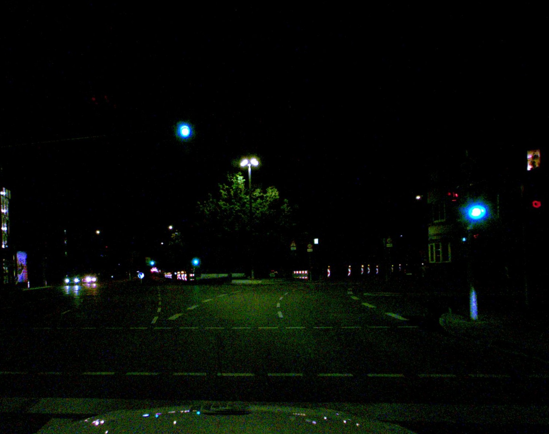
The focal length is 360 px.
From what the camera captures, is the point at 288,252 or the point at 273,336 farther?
the point at 288,252

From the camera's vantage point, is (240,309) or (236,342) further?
(240,309)

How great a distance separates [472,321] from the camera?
9.72 metres

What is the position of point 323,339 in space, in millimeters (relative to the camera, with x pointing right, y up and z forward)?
(1035, -2558, 7749)

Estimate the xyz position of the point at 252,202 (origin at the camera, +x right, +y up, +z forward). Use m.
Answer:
(-2.94, 1.77, 46.97)

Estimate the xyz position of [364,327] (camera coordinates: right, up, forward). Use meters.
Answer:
(2.19, -2.71, 9.20)

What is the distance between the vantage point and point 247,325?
9.61m

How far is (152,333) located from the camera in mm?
8332

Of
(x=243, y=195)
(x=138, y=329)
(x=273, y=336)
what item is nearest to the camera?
(x=273, y=336)

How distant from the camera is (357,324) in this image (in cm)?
986

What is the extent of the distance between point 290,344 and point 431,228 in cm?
2760

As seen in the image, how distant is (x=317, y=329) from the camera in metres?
8.93

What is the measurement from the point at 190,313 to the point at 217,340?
5021mm

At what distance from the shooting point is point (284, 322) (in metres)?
9.94

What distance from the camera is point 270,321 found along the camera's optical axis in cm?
1020

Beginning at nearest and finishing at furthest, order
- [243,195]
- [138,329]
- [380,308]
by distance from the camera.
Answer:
1. [138,329]
2. [380,308]
3. [243,195]

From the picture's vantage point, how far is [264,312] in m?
12.2

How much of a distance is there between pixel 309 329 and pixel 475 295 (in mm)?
11182

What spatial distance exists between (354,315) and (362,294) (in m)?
7.64

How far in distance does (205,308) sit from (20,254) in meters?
33.9

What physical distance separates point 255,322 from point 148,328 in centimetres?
299

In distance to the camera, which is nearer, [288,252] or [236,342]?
[236,342]

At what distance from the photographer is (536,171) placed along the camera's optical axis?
95.5 ft
